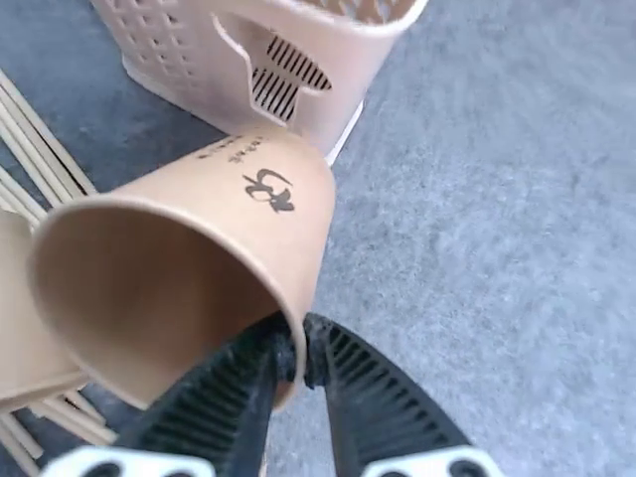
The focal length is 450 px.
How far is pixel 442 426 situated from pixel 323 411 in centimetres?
19.6

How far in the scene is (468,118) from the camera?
30.6 centimetres

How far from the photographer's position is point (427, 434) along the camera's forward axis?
0.084 meters

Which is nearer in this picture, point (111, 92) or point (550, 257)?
point (111, 92)

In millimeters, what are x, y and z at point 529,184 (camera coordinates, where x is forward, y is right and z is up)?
(308, 136, 37)

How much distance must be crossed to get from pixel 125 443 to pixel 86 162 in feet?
0.749

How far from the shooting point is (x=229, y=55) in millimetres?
183

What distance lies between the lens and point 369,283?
0.282 metres

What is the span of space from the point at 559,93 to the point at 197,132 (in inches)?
9.92

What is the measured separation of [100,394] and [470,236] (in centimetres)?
24.2

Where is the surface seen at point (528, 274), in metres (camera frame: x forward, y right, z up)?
(0.300, 0.132, -0.024)

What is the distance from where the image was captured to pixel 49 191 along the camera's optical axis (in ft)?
0.842

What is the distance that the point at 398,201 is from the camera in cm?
29.1

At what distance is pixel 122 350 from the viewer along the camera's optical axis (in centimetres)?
15.0

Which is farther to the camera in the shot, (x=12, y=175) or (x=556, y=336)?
(x=556, y=336)

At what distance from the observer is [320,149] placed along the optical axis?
0.790ft

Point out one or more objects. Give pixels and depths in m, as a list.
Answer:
- basket (179, 50): 0.205 m
